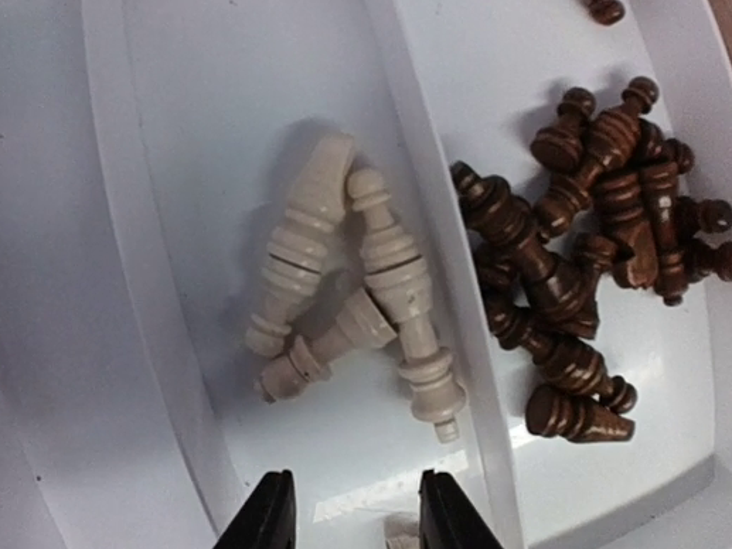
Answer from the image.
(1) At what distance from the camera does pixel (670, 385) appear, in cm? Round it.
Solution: 15cm
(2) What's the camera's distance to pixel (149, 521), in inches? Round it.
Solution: 6in
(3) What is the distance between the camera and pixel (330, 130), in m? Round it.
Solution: 0.14m
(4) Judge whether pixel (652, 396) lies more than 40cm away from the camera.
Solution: no
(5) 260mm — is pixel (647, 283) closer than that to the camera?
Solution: yes
